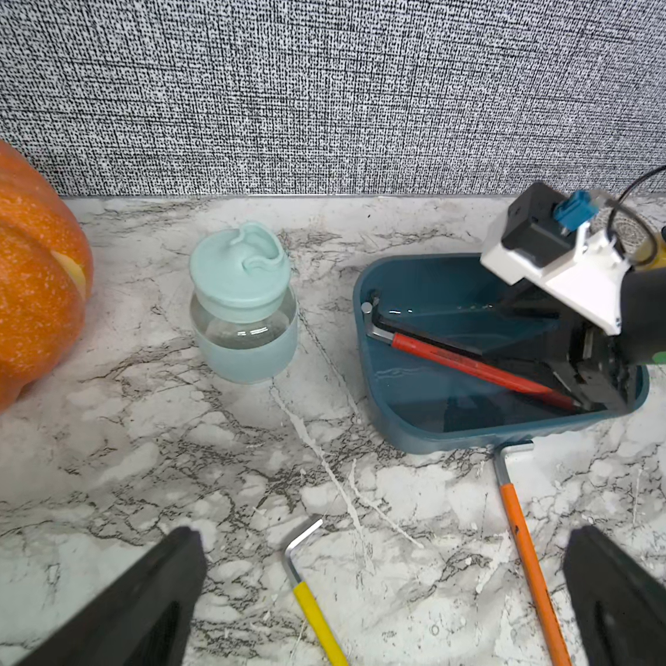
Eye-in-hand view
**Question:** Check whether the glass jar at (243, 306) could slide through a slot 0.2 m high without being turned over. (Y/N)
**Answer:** Y

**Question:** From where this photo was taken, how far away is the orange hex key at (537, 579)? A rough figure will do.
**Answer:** 0.28 m

